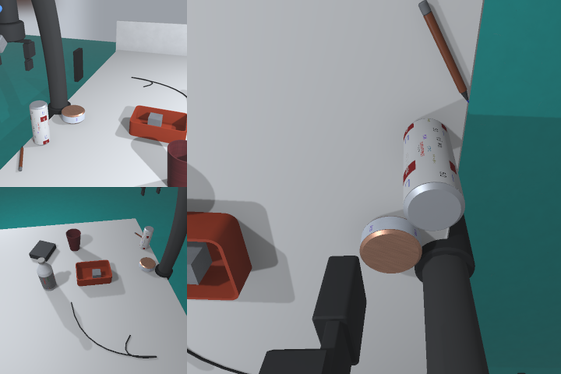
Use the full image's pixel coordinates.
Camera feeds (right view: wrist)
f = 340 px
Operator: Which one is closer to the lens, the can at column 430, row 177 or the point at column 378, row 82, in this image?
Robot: the can at column 430, row 177
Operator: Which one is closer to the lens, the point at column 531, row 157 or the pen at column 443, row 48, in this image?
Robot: the pen at column 443, row 48
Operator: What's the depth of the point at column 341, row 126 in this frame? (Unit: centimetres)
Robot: 38.9 cm
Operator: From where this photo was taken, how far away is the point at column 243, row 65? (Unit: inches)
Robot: 14.1 in
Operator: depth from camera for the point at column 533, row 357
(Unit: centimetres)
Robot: 227.5 cm
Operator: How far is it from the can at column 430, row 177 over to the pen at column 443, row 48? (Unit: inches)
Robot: 5.4 in
